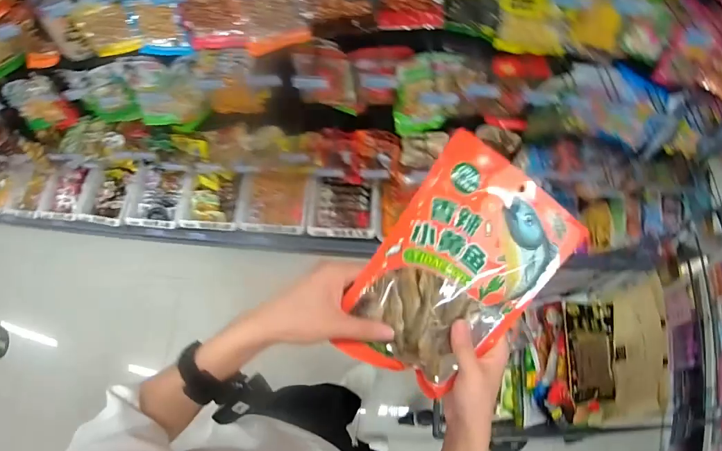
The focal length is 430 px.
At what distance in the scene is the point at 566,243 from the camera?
388 mm

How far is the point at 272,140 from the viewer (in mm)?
1289

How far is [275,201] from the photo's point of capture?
1610 mm

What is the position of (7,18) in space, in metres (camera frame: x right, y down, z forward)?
(-0.923, -0.579, 0.755)

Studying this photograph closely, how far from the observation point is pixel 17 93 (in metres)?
1.01

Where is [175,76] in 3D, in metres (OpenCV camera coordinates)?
(-0.479, -0.402, 1.008)

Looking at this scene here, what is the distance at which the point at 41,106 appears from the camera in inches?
42.67

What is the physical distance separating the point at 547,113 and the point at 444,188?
927 millimetres

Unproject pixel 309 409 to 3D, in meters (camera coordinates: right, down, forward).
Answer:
(-0.105, 0.426, 0.921)

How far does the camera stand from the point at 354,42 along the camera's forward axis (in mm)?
971

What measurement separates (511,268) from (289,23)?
755mm

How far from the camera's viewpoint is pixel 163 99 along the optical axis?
1.11 meters

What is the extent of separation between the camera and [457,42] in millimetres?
992

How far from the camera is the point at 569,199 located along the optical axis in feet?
5.45

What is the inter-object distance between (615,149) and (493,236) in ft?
3.69

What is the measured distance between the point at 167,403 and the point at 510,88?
105.9cm

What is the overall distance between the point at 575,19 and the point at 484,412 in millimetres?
849
